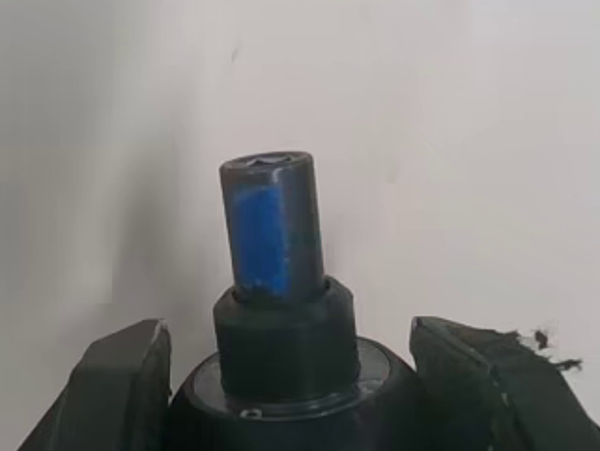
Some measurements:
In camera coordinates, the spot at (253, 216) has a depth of 7.7 cm.
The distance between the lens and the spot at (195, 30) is 11.4 cm.
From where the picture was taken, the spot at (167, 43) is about 11.3 cm away.
